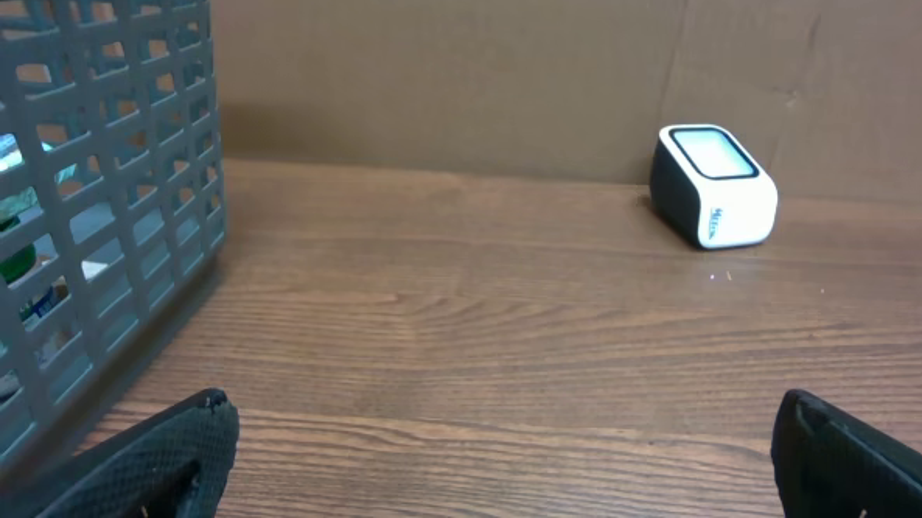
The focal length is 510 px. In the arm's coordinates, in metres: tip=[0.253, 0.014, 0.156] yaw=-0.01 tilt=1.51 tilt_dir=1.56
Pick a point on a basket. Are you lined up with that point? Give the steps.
Basket: pixel (112, 238)
Spot straight below the gripper: below the picture
Offset right in the picture ≈ -0.201 m
Offset up in the picture ≈ 0.164 m
Picture right, in the arm's axes = (cos(yaw), sin(yaw)) = (cos(-0.01), sin(-0.01)) = (1.000, -0.010)
Picture up, in the arm's axes = (-sin(yaw), cos(yaw)) = (0.010, 1.000)
Move = offset right × picture right + offset up × picture up = -0.201 × (1.000, -0.010) + 0.164 × (0.010, 1.000) = (-0.199, 0.166) m
New position = tip + move = (0.253, 0.014) + (-0.199, 0.166) = (0.054, 0.180) m
Distance to move = √((-0.199)² + 0.166²) = 0.259 m
Lined up (within 0.02 m)? 0.259 ≥ 0.02, so no
